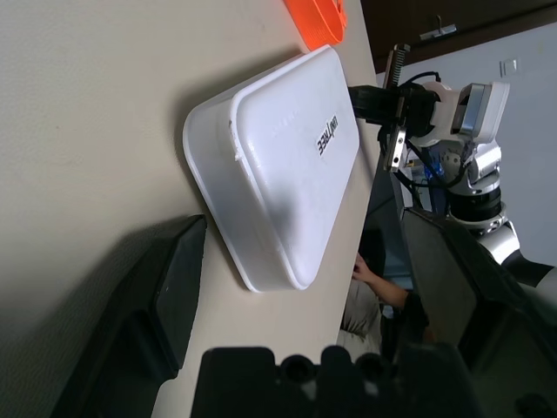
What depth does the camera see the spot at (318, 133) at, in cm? 19 cm
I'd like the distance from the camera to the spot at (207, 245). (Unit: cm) 14 cm
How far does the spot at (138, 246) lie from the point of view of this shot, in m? 0.11 m
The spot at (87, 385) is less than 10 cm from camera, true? yes
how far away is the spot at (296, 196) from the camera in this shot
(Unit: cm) 15 cm
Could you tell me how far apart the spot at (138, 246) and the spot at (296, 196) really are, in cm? 7 cm
